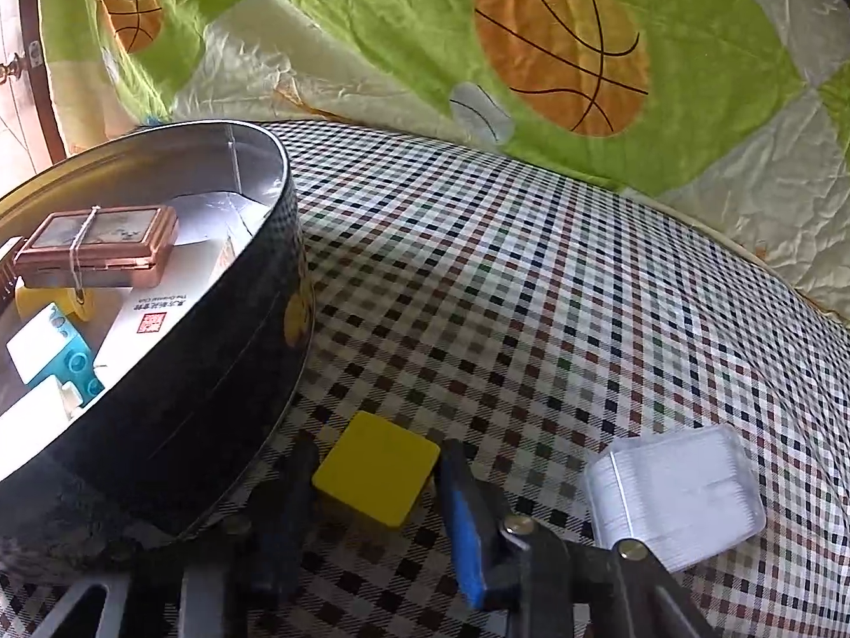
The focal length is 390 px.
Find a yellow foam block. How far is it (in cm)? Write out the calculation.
Location: (377, 466)
Edge pixels: (334, 445), (421, 490)
Apparent size = sqrt((421 - 334)^2 + (490 - 445)^2) = 98 px
Real size ≈ 2.8 cm
Depth = focal length * real size / apparent size = 390 * 2.8 / 98 = 11.1 cm
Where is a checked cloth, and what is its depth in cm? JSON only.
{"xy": [519, 311], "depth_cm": 18.8}
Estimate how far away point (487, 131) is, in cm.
32.1
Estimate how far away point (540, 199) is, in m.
0.273
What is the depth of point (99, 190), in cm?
22.4
